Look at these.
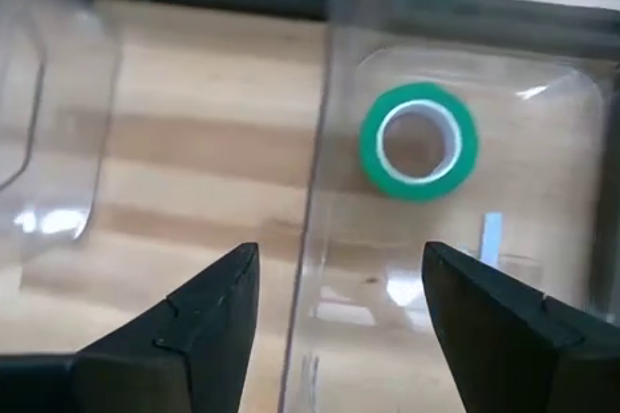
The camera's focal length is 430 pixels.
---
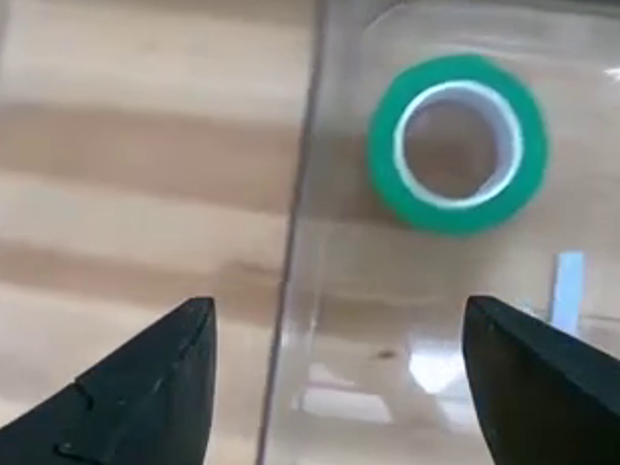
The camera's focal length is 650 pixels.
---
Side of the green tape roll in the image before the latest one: right.
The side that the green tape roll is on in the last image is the right.
